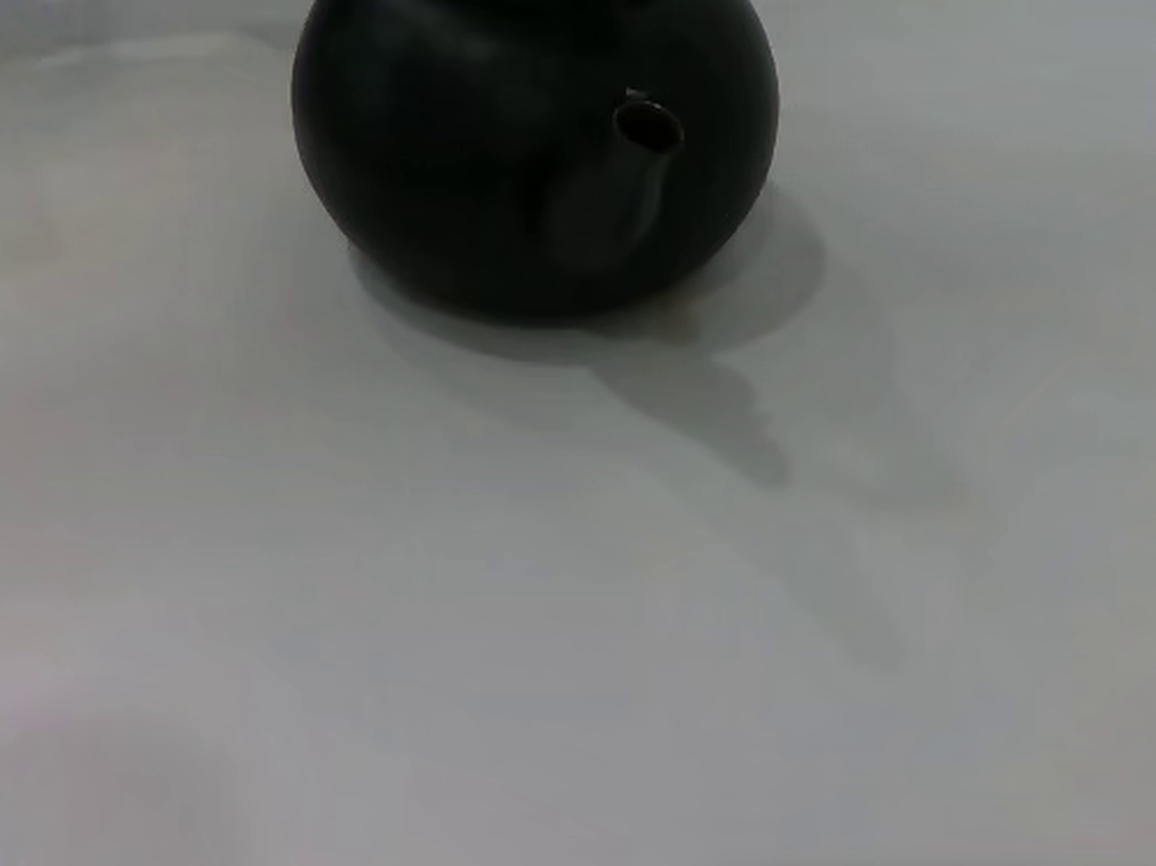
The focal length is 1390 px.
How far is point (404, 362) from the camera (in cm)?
35.1
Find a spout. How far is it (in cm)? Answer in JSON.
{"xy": [620, 166], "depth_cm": 28.7}
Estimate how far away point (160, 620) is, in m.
0.280
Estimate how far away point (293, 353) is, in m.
0.352
